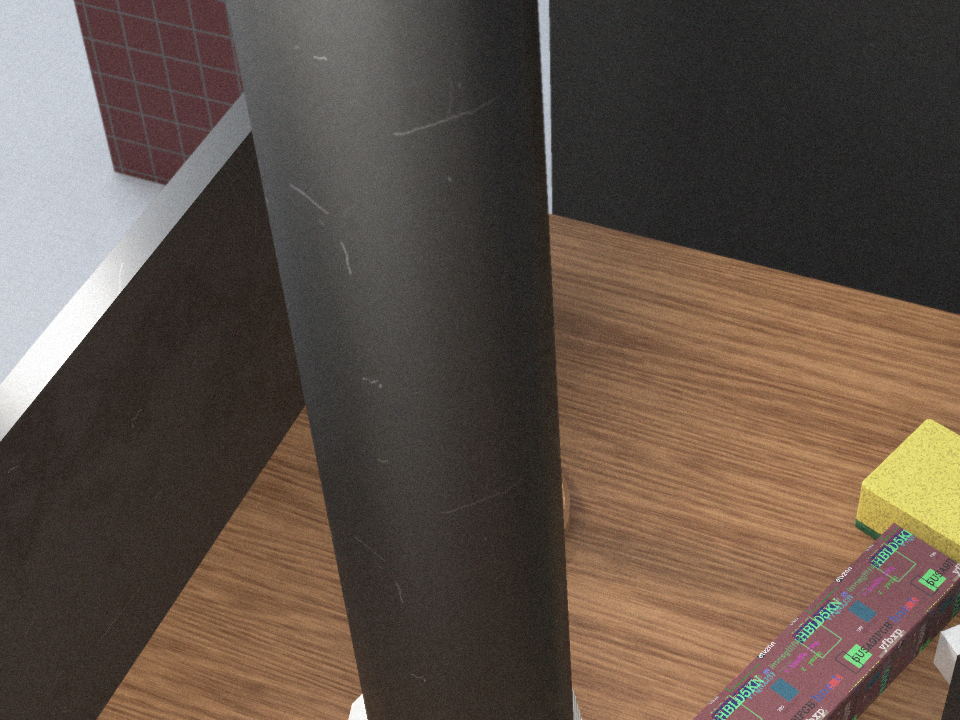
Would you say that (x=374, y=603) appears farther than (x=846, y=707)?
No

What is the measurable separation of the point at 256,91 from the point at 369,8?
5.5 centimetres

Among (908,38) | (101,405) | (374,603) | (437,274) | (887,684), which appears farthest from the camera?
(908,38)

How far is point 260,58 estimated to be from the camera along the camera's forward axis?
47.0 cm

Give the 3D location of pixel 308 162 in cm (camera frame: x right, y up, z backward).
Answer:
(-4.6, 5.3, -48.6)

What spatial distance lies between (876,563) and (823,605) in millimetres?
42

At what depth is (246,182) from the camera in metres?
0.970

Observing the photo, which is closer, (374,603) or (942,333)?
(374,603)

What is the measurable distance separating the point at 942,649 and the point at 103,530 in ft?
1.453

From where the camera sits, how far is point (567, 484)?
1.071m

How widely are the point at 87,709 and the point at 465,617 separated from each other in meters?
0.401

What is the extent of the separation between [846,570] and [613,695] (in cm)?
14.2

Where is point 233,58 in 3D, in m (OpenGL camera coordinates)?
(-0.317, 0.387, -2.321)

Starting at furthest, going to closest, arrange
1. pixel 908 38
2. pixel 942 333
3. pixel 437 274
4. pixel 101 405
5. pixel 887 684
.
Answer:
pixel 908 38 → pixel 942 333 → pixel 887 684 → pixel 101 405 → pixel 437 274

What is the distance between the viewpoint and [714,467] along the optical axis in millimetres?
1075

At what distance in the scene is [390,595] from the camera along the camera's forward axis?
62.1 cm

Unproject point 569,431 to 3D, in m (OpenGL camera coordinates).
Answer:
(0.054, -0.044, -1.100)

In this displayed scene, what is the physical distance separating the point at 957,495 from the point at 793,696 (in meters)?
0.166

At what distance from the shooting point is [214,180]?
93.5 centimetres

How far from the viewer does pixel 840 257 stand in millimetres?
1485

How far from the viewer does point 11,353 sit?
7.635 ft

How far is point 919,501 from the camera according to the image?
100.0 centimetres

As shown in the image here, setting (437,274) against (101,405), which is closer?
(437,274)
